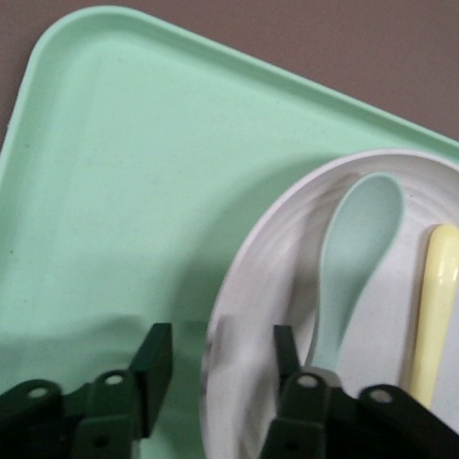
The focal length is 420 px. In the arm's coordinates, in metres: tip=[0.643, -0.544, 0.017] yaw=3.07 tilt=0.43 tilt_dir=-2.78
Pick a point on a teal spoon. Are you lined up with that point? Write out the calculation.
Teal spoon: pixel (366, 219)
Spot straight below the gripper: (221, 363)
Offset right in the image ≈ 0.066 m
Offset up in the image ≈ 0.057 m
Image right, in the arm's axes = (cos(yaw), sin(yaw)) = (cos(3.07), sin(3.07)) = (-0.997, 0.072)
Image up, in the arm's axes = (-sin(yaw), cos(yaw)) = (-0.072, -0.997)
Move = offset right × image right + offset up × image up = 0.066 × (-0.997, 0.072) + 0.057 × (-0.072, -0.997) = (-0.070, -0.052) m
Goal = tip + move = (0.643, -0.544) + (-0.070, -0.052) = (0.573, -0.596) m
Distance to move = √((-0.070)² + (-0.052)²) = 0.087 m
Lined up (within 0.02 m)? 0.087 ≥ 0.02, so no
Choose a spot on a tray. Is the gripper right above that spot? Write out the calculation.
Tray: pixel (155, 139)
Spot straight below the gripper: (221, 363)
Offset right in the image ≈ -0.024 m
Offset up in the image ≈ 0.092 m
Image right, in the arm's axes = (cos(yaw), sin(yaw)) = (cos(3.07), sin(3.07)) = (-0.997, 0.072)
Image up, in the arm's axes = (-sin(yaw), cos(yaw)) = (-0.072, -0.997)
Move = offset right × image right + offset up × image up = -0.024 × (-0.997, 0.072) + 0.092 × (-0.072, -0.997) = (0.017, -0.093) m
Goal = tip + move = (0.643, -0.544) + (0.017, -0.093) = (0.660, -0.637) m
Distance to move = √(0.017² + (-0.093)²) = 0.095 m
Lined up (within 0.02 m)? 0.095 ≥ 0.02, so no
